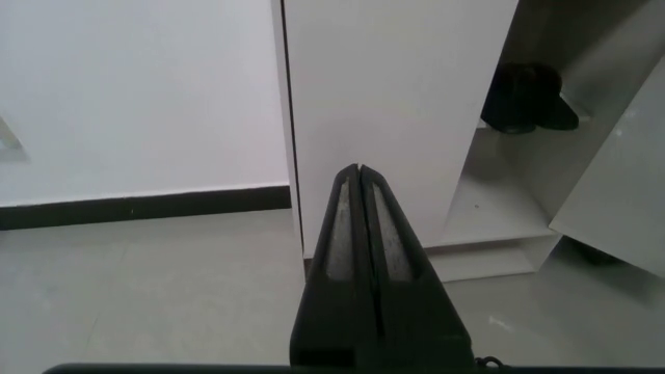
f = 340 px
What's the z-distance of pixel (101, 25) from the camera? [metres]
0.527 m.
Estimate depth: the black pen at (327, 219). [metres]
I can't find the black pen in this picture.
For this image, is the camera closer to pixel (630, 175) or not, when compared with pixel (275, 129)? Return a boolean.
True
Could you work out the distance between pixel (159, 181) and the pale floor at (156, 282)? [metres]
0.212 m.
